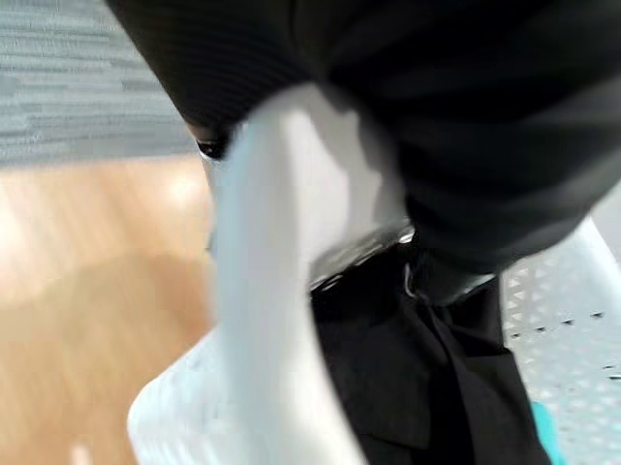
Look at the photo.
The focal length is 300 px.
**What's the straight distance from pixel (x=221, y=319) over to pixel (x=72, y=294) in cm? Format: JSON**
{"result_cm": 16.8}

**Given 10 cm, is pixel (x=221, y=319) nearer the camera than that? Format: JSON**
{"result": true}

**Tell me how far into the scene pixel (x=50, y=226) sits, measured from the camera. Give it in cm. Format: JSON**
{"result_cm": 18.5}

